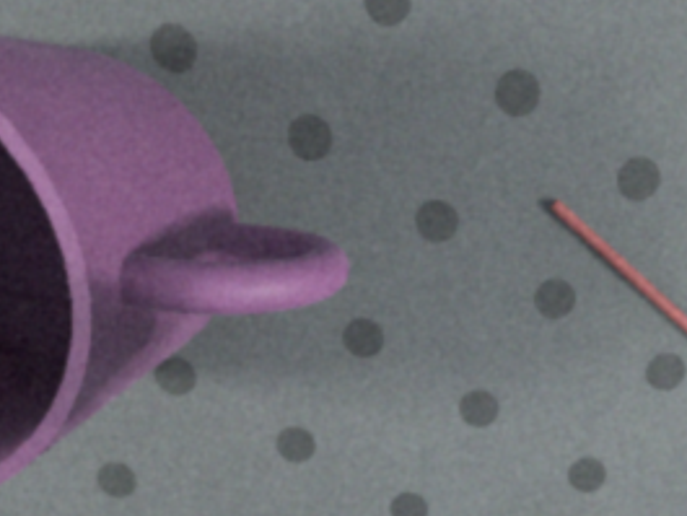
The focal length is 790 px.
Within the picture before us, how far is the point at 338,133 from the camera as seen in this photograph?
0.220m

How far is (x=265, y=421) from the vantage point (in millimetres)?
237

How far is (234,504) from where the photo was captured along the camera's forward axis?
244 mm

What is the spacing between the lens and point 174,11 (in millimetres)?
222

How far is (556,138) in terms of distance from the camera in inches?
8.28

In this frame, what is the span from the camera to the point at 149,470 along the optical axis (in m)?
0.246
